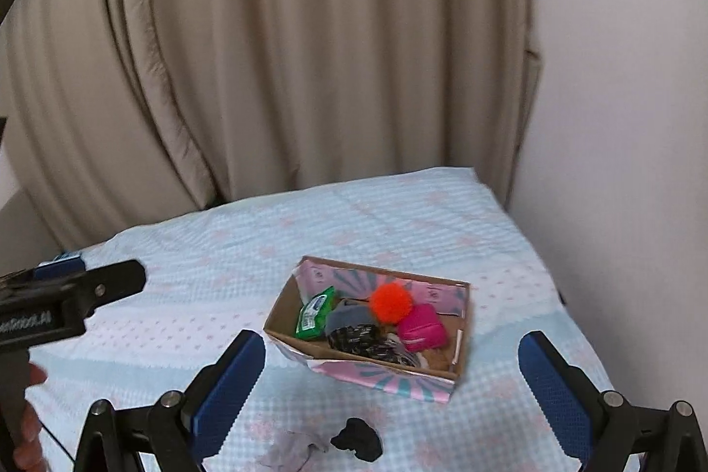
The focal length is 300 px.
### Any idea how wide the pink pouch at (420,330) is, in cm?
~6.5 centimetres

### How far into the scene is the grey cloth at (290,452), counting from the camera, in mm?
~373 millimetres

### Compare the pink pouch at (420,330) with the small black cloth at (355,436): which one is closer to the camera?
the small black cloth

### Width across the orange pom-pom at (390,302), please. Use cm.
~6.7 centimetres

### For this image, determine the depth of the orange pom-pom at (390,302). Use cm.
~49.6 centimetres

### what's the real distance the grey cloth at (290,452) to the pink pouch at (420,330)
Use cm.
~28.8 centimetres

